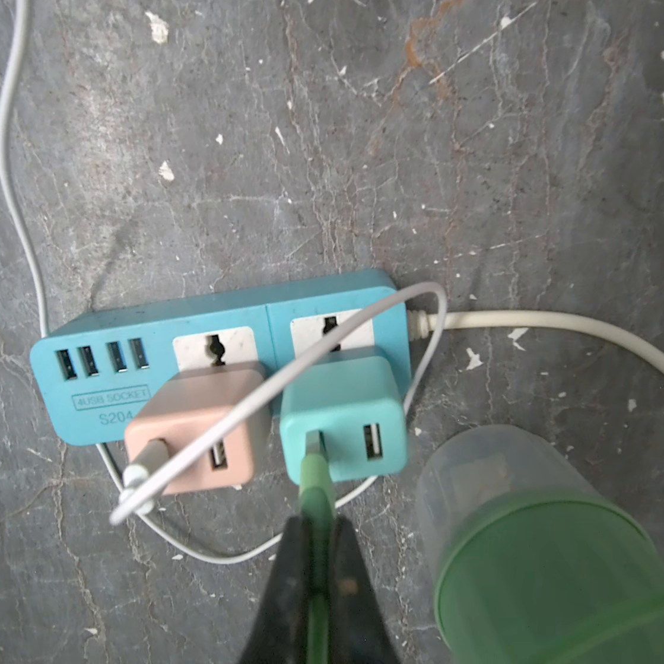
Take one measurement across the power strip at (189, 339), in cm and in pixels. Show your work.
Physical size ≈ 13.8 cm
Edge pixels: (44, 402), (342, 274)
Apparent size = √((342 − 44)² + (402 − 274)²) = 324 px
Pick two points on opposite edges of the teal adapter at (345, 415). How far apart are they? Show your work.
Physical size ≈ 3.8 cm
Edge pixels: (279, 426), (402, 406)
Apparent size = √((402 − 279)² + (426 − 406)²) = 125 px
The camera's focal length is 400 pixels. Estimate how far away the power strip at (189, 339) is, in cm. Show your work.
Distance from the camera = focal length × physical size / apparent size = 400 × 13.8 / 324 = 17.0 cm
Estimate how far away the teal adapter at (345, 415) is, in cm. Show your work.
Distance from the camera = focal length × physical size / apparent size = 400 × 3.8 / 125 = 12.2 cm
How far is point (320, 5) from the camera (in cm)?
15.8
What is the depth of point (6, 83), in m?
0.15
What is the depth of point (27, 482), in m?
0.22
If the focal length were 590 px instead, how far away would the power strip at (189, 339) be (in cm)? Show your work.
Distance from the camera = focal length × physical size / apparent size = 590 × 13.8 / 324 = 25.1 cm
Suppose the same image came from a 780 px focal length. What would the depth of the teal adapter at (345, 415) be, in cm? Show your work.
Distance from the camera = focal length × physical size / apparent size = 780 × 3.8 / 125 = 23.7 cm
